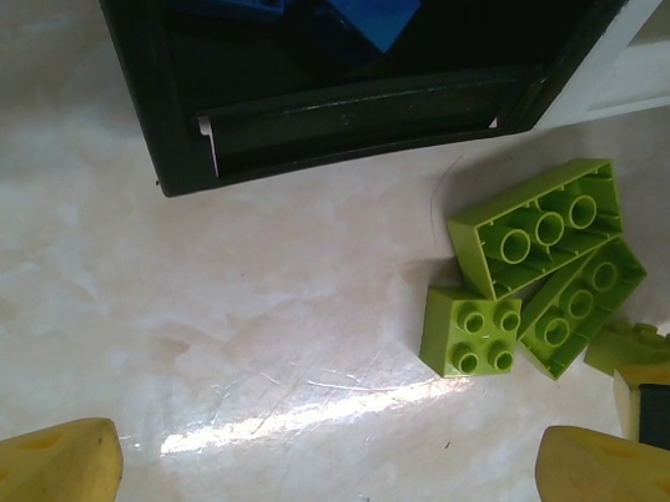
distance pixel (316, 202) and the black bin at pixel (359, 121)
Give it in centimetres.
Approximately 4.6cm.

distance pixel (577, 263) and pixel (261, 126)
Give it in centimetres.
Approximately 14.9cm.

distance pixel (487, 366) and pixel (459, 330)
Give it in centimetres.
Approximately 2.1cm.

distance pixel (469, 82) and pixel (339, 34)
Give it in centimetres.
Approximately 4.0cm.

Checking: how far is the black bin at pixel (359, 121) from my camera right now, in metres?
Approximately 0.139m.

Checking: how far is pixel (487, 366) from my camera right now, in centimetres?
Approximately 19.2cm.

